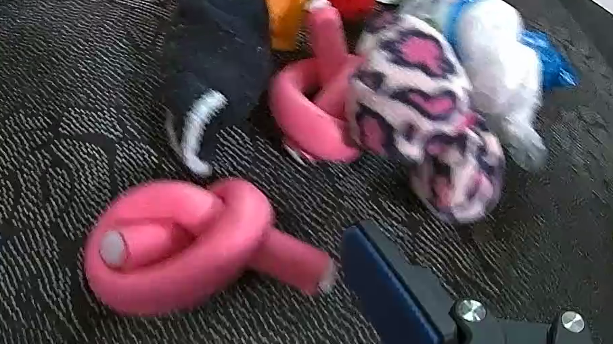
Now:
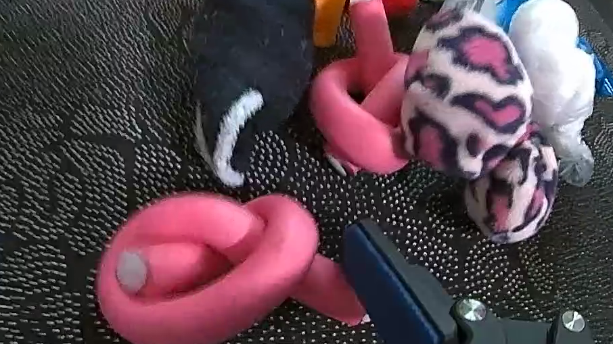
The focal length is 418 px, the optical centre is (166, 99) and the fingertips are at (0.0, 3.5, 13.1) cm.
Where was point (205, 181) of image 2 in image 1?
[178, 172]
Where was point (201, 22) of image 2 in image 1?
[171, 32]
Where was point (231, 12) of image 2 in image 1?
[195, 23]
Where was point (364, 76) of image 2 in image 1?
[320, 76]
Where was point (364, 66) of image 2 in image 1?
[320, 67]
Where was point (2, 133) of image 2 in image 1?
out of view
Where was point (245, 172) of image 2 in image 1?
[211, 162]
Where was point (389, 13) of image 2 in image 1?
[344, 18]
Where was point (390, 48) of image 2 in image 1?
[343, 50]
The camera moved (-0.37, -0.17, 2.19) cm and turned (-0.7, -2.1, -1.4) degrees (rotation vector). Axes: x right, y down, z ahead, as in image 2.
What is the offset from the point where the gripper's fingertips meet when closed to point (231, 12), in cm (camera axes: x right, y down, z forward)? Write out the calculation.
Same point in image 1: (195, 23)
Lens distortion: small
With the camera's turn undone = (195, 23) rotated by (0.7, 2.1, 1.4) degrees = (212, 18)
Disparity in x = 212 - 231 = -19 px
Pixels from centre = 212 - 166 = 46 px
Depth = (focal length × move right - pixels from centre × move ahead) / disparity = (418 × (-0.37) - 46 × 2.19) / (-19) = (-154.66 - 100.74) / (-19) = -255.4 / (-19) = 13.4 cm
Right of the camera = (x - centre x) × depth / focal length = (231 - 166) × 13.4 / 418 = 2.1 cm
Down from the camera = (y - centre y) × depth / focal length = (12 - 99) × 13.4 / 418 = -2.8 cm
From the fingertips = (right, down, depth) - fingertips = (2.1, -2.8, 13.4) - (0.0, 3.5, 13.1) = (2.1, -6.3, 0.3) cm
Between the fingers? no
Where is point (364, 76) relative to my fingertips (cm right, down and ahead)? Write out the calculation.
Same point in image 1: (320, 76)
Lens distortion: too large to triangulate
Estimated depth ≈ 15.4 cm
Right of the camera ≈ 7.9 cm
Down from the camera ≈ -1.0 cm
From the fingertips = (right, down, depth) - fingertips = (7.9, -1.0, 15.4) - (0.0, 3.5, 13.1) = (7.9, -4.5, 2.3) cm
Between the fingers? no
